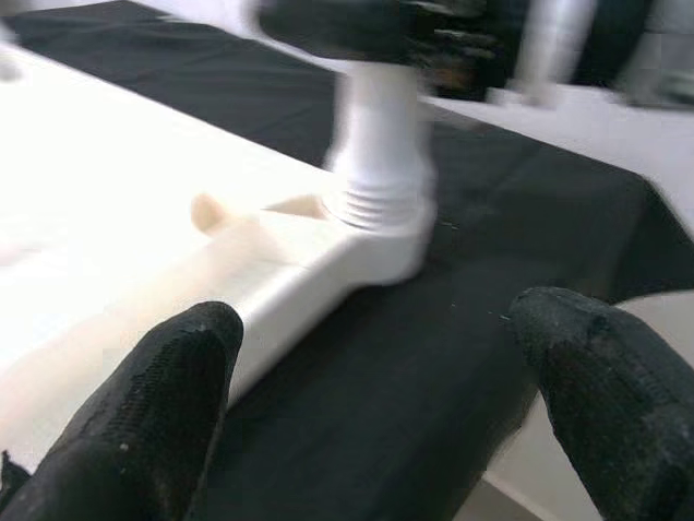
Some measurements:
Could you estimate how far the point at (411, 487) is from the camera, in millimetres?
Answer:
193
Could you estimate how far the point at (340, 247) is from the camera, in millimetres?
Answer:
232
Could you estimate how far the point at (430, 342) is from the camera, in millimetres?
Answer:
242
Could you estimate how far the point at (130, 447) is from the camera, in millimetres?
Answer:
61
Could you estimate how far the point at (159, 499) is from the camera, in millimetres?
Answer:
63
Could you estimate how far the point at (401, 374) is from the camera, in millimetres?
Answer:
227
